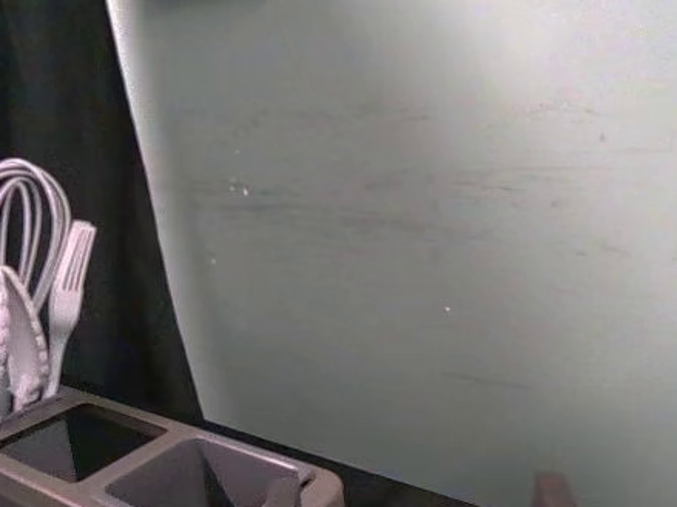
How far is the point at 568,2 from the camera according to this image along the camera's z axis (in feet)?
2.036

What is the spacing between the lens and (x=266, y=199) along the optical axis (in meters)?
0.918

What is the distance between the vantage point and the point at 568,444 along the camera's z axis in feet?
2.417

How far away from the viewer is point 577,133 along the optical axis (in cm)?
64.6

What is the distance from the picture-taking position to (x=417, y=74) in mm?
735

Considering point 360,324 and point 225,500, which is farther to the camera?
point 360,324

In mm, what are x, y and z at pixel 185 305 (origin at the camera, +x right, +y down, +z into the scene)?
(-267, 93, 1083)

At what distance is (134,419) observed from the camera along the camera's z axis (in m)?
0.281

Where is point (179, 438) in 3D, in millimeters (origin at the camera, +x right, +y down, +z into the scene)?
(-66, 78, 256)

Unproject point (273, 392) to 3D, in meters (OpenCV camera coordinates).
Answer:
(-0.106, 0.231, 1.011)

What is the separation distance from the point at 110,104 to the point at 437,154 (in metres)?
0.535

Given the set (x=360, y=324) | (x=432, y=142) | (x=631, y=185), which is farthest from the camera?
(x=360, y=324)

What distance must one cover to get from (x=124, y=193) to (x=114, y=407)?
73.7 centimetres

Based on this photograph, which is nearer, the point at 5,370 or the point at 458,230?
the point at 5,370

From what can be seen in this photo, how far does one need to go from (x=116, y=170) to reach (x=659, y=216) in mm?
778

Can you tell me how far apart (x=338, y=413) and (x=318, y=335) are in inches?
5.14

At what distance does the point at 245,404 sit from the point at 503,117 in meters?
0.659

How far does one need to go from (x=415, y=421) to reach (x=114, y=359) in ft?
1.692

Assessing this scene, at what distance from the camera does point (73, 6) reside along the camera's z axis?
3.088ft

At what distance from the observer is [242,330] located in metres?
1.016

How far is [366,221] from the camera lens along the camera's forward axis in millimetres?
826

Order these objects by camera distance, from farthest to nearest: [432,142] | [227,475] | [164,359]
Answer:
1. [164,359]
2. [432,142]
3. [227,475]

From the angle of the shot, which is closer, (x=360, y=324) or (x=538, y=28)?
(x=538, y=28)
